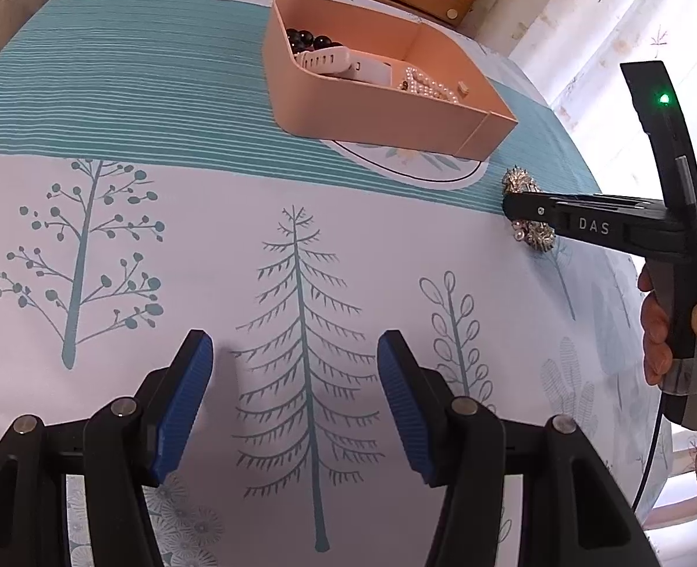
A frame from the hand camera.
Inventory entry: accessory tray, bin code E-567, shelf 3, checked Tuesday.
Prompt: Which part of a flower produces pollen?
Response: The anther, part of the stamen, produces pollen.

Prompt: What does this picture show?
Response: A table covered with a plant-patterned cloth holds a peach-coloured open box of beads and other small items, while a hand-held black device at the right grips a shiny beaded ornament and another gripper's empty jaws show at the bottom.

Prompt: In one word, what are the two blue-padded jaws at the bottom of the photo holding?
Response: Nothing

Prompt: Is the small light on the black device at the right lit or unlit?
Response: Lit, glowing green

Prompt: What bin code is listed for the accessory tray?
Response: The bin code is E-567.

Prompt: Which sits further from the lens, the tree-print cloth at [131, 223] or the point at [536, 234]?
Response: The point at [536, 234]

